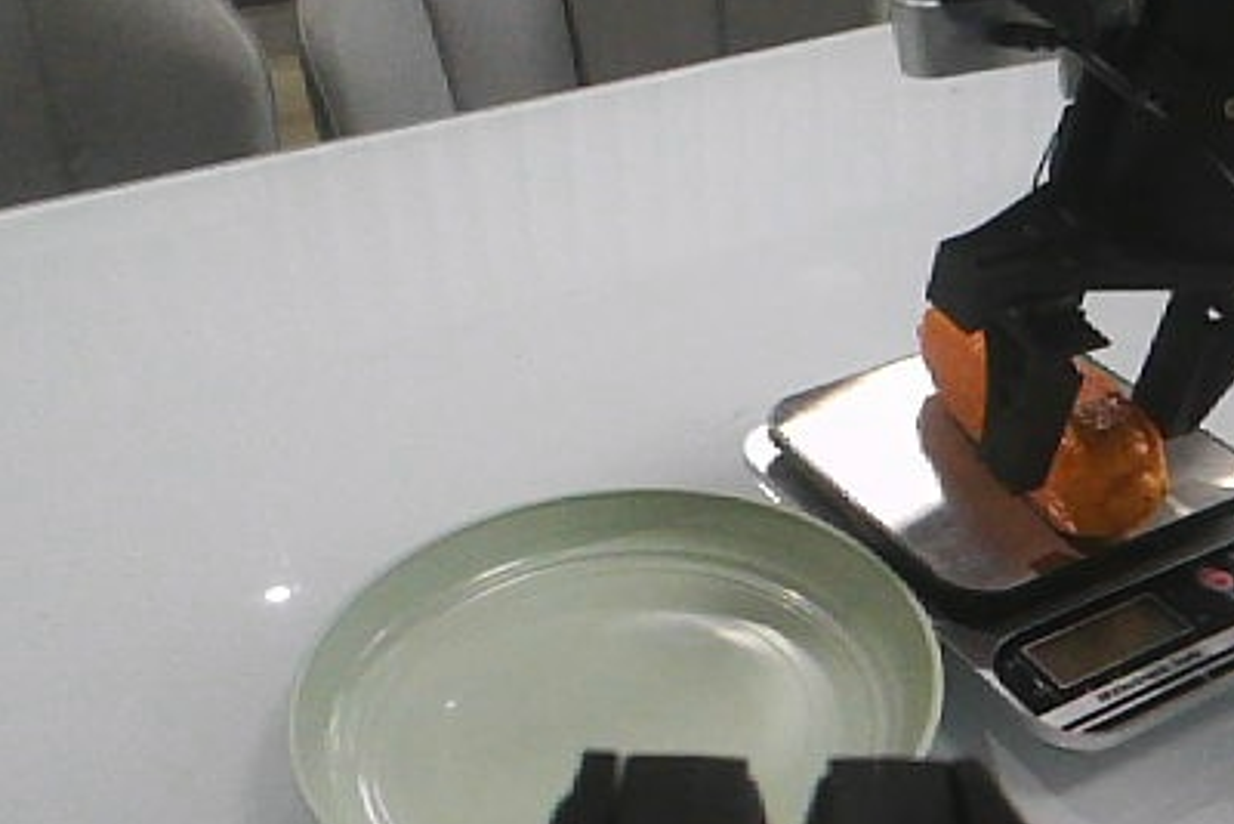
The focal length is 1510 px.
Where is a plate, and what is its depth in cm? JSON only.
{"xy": [630, 621], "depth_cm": 51.9}
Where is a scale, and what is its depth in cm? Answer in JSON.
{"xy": [1096, 637], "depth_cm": 48.2}
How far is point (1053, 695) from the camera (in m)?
0.46
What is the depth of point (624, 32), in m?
1.26
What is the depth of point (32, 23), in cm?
102.0
